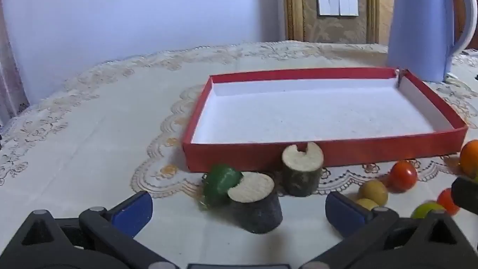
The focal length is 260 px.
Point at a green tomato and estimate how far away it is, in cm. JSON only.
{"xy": [419, 209], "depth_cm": 15.0}
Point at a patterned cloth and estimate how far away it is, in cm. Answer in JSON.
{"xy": [104, 139], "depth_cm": 31.9}
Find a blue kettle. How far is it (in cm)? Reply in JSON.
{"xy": [423, 45], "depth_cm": 39.3}
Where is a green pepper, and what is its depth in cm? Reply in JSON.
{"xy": [222, 177], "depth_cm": 20.5}
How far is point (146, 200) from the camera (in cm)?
12.9
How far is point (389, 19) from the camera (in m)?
0.94
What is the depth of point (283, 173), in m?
0.21
